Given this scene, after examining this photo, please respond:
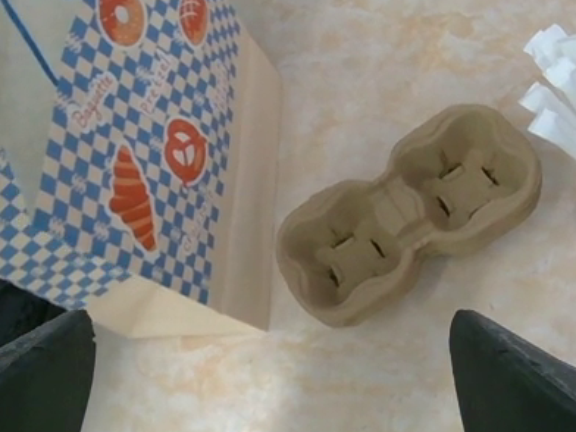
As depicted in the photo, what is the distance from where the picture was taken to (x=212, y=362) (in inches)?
23.47

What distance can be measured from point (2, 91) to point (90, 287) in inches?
6.32

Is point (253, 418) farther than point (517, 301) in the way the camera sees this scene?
Yes

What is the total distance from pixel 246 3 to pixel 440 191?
37.2cm

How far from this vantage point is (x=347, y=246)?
0.544 metres

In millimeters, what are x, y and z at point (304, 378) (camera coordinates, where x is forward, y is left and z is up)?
(554, -15, -143)

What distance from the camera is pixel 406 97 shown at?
62.3 cm

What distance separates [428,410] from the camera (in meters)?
0.503

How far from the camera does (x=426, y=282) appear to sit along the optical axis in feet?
1.785

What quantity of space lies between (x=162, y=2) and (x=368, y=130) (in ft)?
0.772

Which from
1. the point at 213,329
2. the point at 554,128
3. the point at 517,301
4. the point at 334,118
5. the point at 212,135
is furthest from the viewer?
the point at 334,118

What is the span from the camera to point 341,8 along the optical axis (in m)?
0.701

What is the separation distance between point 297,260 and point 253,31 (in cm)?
33.4

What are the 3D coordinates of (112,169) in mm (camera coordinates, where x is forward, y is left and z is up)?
(428, 118, 31)

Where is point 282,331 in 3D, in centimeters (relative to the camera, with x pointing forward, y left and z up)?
(58.0, 0.5, -10.6)

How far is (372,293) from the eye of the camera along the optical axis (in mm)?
483

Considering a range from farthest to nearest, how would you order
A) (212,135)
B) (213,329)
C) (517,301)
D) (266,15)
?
(266,15)
(213,329)
(212,135)
(517,301)

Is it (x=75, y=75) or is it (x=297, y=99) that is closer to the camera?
(x=75, y=75)

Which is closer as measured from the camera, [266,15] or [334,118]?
[334,118]

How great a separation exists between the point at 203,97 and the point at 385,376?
0.279 metres

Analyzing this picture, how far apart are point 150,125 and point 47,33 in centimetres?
9.8

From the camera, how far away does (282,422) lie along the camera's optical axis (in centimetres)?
54.7

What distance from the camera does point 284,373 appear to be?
1.848 feet
